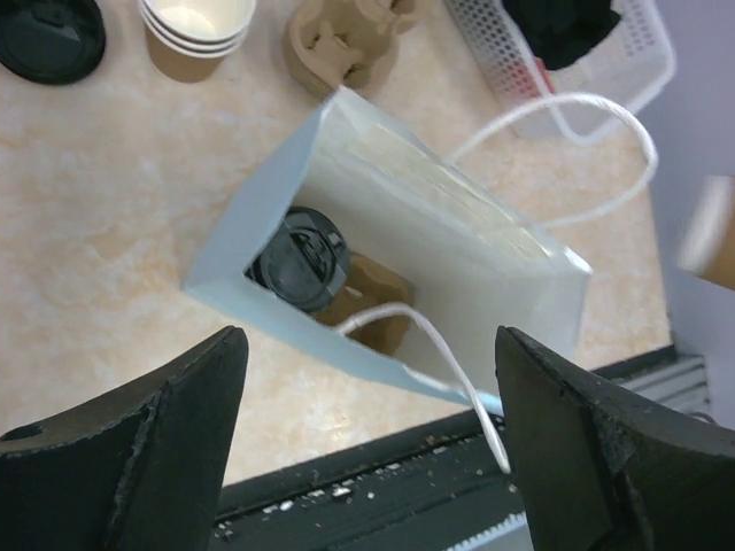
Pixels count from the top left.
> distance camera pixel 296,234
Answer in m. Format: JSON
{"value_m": 0.398}
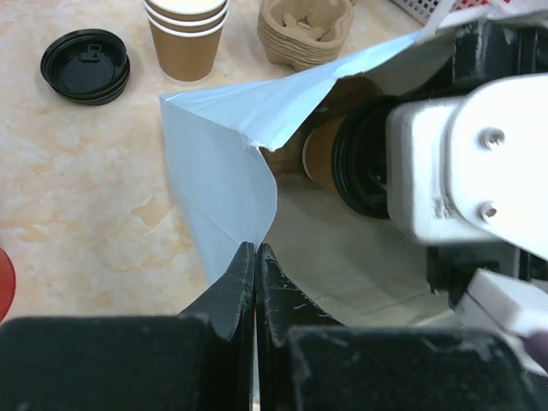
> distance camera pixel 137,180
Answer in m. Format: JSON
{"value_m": 0.387}
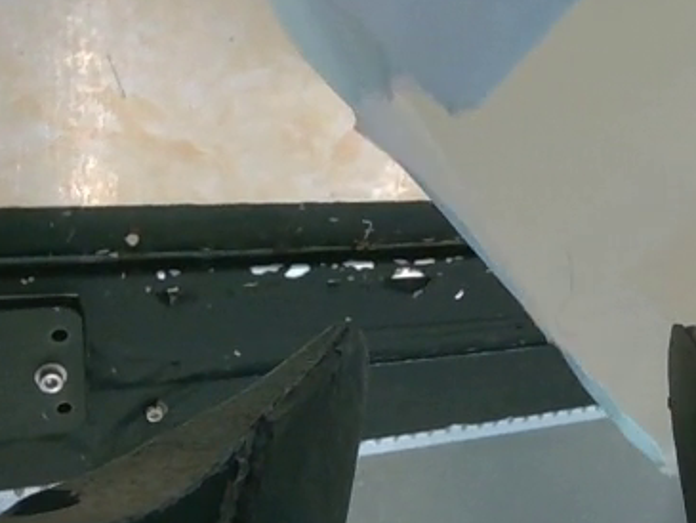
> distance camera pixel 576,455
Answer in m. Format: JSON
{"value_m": 0.553}
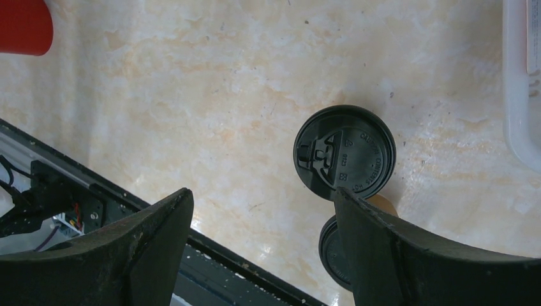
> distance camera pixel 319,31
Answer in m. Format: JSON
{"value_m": 0.313}
